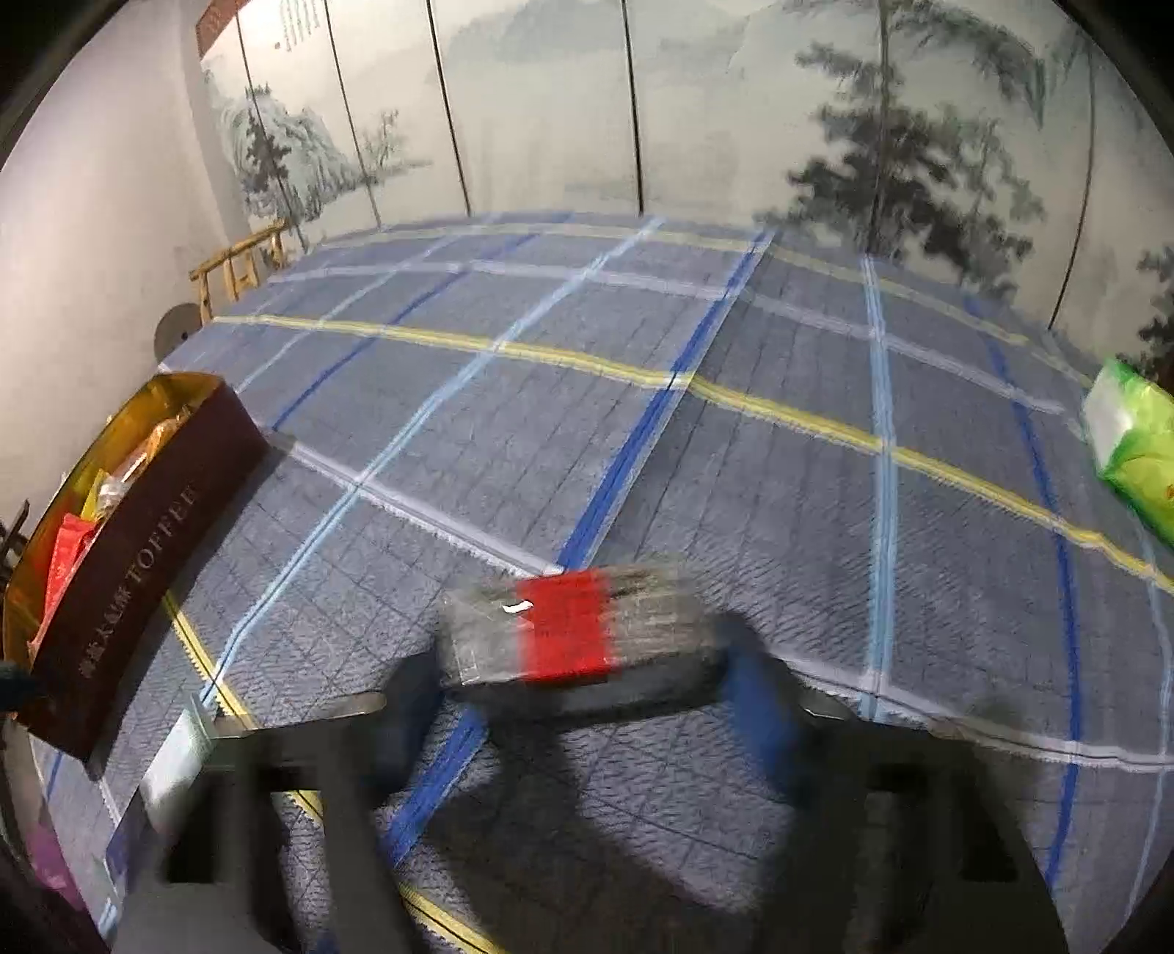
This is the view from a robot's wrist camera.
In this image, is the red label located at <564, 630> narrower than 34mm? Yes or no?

yes

